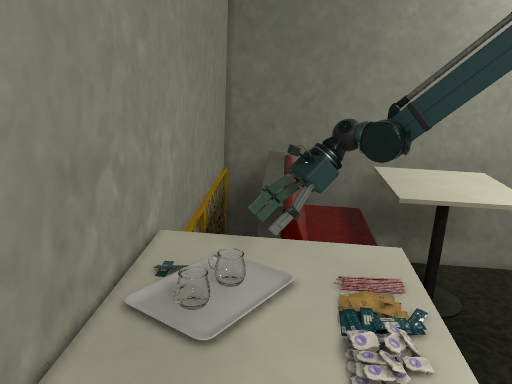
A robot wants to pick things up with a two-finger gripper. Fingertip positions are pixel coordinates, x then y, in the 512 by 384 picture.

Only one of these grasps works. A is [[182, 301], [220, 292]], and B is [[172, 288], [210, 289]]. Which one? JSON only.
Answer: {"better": "B", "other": "misses"}

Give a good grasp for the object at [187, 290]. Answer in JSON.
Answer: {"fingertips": [[173, 285], [212, 284]]}

